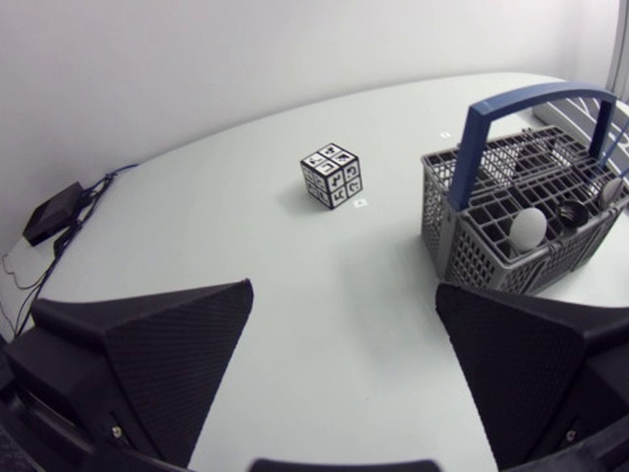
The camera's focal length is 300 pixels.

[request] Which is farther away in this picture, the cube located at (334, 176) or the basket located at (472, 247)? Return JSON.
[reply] {"estimate": "cube"}
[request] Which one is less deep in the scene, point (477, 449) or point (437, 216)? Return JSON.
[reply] {"estimate": "point (477, 449)"}
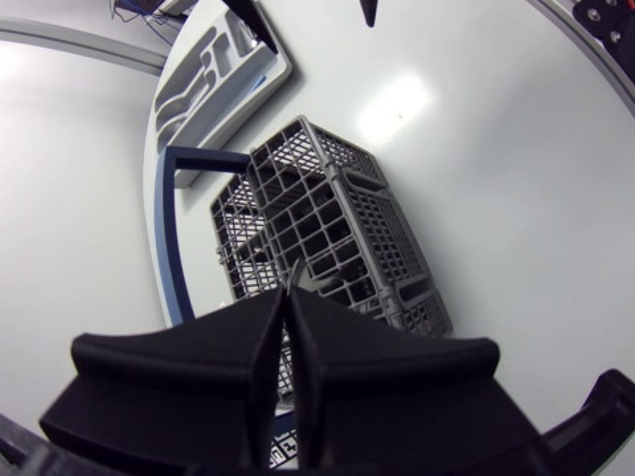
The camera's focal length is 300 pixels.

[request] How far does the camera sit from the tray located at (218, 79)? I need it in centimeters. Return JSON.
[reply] {"estimate_cm": 43.6}
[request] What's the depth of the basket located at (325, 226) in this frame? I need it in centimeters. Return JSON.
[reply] {"estimate_cm": 20.9}
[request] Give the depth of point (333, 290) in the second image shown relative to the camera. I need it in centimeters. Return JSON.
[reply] {"estimate_cm": 20.7}
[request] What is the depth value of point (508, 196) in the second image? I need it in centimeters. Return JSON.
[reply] {"estimate_cm": 23.2}
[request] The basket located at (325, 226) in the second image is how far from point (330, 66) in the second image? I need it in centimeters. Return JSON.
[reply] {"estimate_cm": 26.2}
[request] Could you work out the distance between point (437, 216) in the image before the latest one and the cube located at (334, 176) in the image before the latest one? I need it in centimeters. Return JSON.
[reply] {"estimate_cm": 15.4}
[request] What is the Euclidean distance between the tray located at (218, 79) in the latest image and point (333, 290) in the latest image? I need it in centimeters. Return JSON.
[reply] {"estimate_cm": 41.9}
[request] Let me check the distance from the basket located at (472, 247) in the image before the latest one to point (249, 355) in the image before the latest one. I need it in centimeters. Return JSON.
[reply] {"estimate_cm": 25.3}
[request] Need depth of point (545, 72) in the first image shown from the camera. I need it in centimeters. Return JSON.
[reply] {"estimate_cm": 68.2}
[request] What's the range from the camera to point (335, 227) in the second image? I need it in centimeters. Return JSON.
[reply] {"estimate_cm": 21.8}
